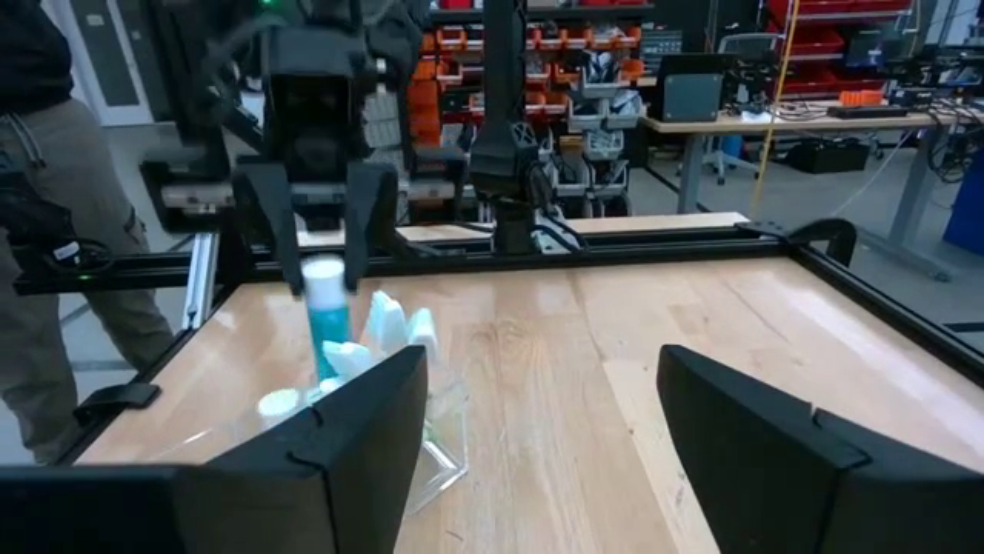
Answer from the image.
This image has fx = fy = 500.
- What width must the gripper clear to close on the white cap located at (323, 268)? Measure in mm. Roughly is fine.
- 19 mm.
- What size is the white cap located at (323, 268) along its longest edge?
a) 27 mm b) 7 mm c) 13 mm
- a)
